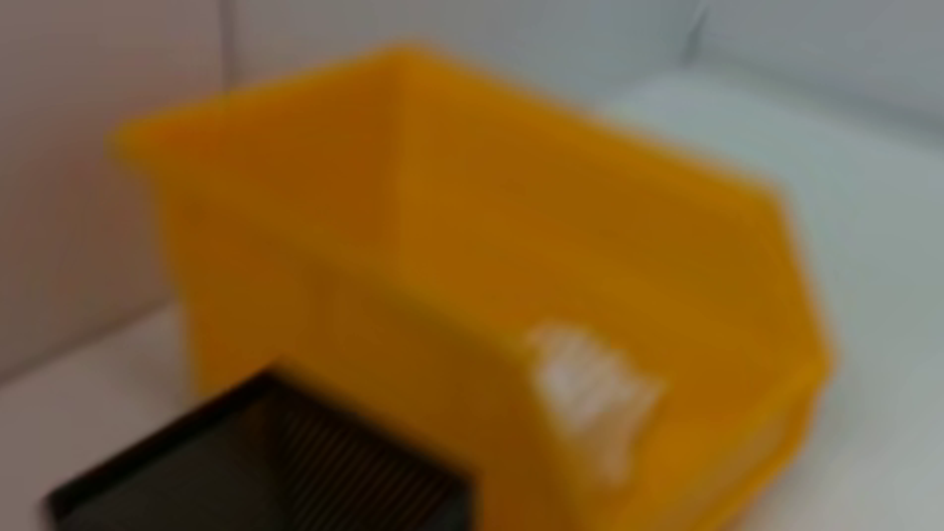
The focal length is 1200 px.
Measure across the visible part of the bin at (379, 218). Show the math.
Physical size ≈ 24.2 cm
Opposite edges: (220, 99), (761, 488)
Size in pixels = √((761 - 220)² + (488 - 99)²) = 666 px
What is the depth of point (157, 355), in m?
0.510
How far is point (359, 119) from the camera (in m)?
0.496
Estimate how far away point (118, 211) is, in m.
0.496
